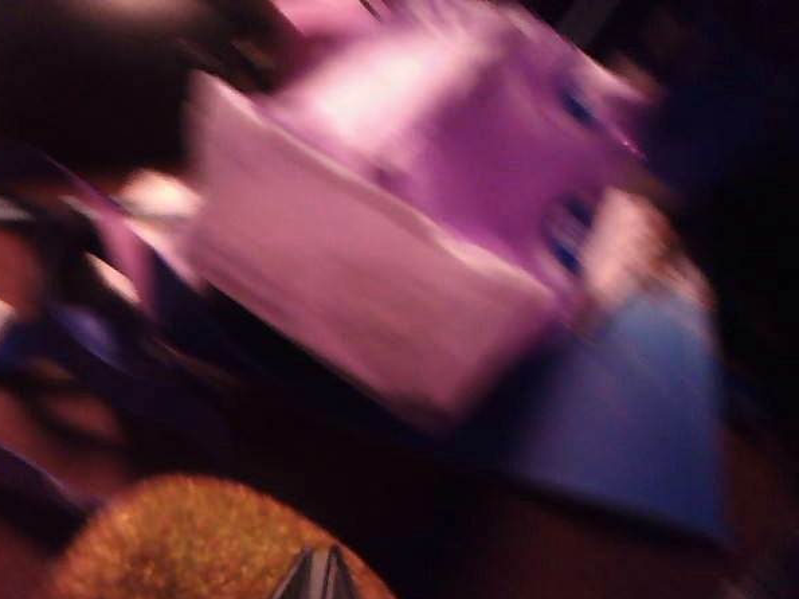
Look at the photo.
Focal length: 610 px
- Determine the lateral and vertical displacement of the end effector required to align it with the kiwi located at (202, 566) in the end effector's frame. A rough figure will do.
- left 24 mm, then down 17 mm
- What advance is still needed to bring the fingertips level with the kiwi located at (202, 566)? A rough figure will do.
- 11 mm
